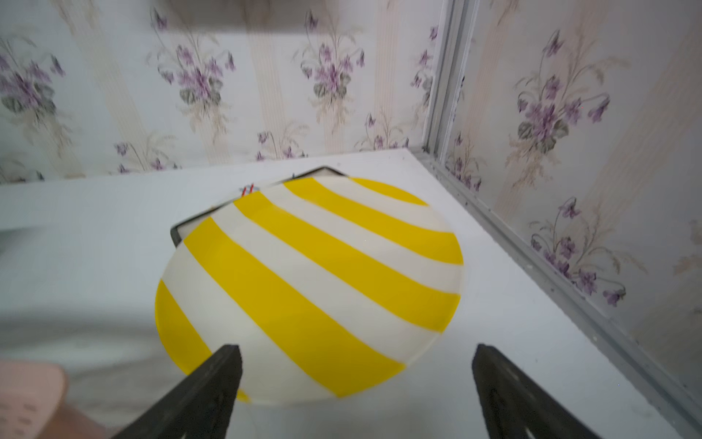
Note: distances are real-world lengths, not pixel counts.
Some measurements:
**Question:** Give me the direct distance from pixel (554, 143) to pixel (130, 351).
**Answer:** 48.4 centimeters.

**Question:** What is the distance between the camera and pixel (130, 351)?
**Answer:** 18.9 centimeters.

**Question:** Verify: pixel (331, 30) has smaller depth from the camera than pixel (291, 268).
**Answer:** Nope.

